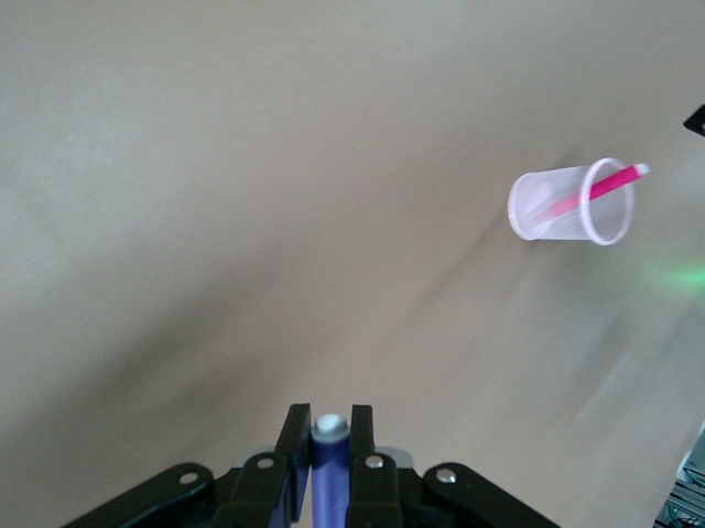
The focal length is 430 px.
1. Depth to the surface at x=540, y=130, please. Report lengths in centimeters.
52.0 cm
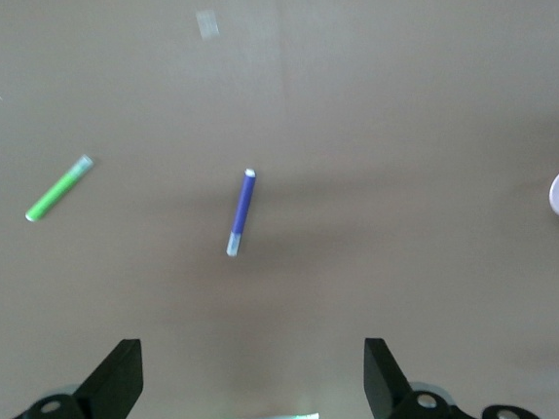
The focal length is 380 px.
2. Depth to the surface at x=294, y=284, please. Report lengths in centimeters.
59.0 cm
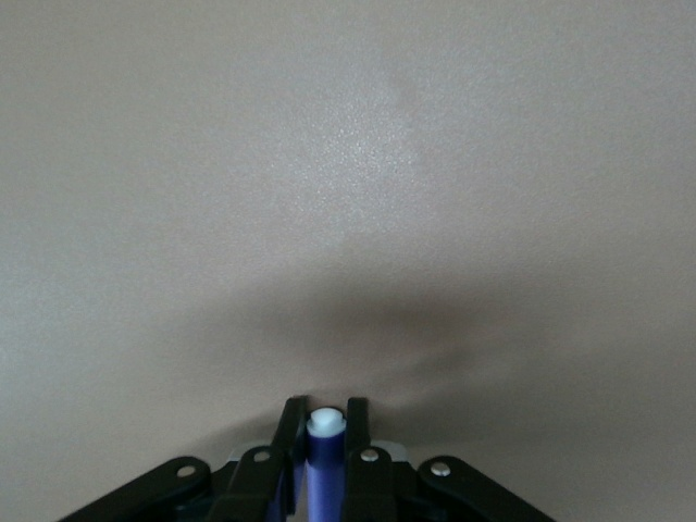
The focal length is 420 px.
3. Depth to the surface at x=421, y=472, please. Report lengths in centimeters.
10.9 cm
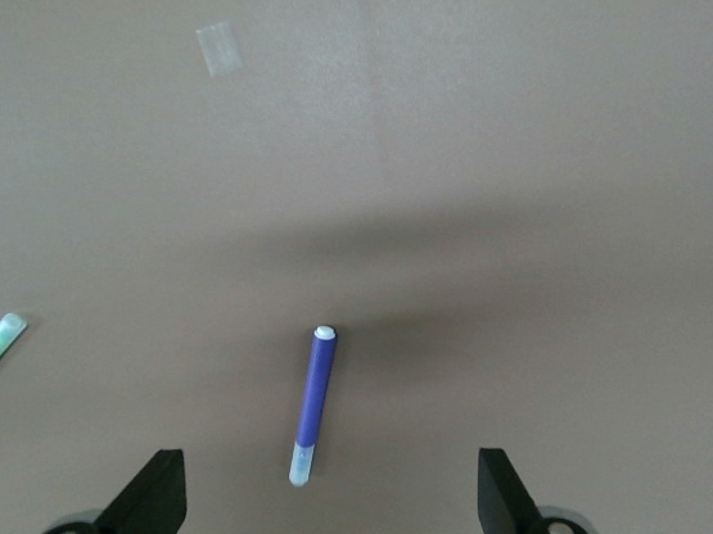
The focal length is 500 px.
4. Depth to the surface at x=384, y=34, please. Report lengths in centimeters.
31.8 cm
